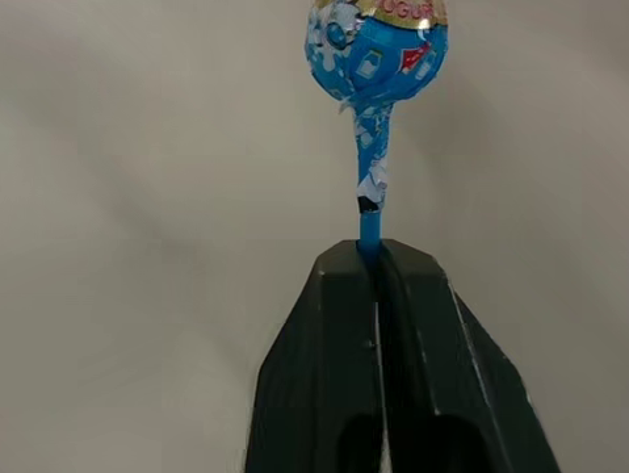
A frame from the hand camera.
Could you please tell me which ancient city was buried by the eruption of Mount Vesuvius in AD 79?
Pompeii was buried by the eruption of Mount Vesuvius in AD 79.

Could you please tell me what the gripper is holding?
A lollipop in a blue wrapper

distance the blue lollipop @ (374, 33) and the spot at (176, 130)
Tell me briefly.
Looks like 3 in.

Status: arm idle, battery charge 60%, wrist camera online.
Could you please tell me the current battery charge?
The battery charge is 60%.

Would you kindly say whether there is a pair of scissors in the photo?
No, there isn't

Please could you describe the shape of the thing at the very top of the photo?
Round, like a ball

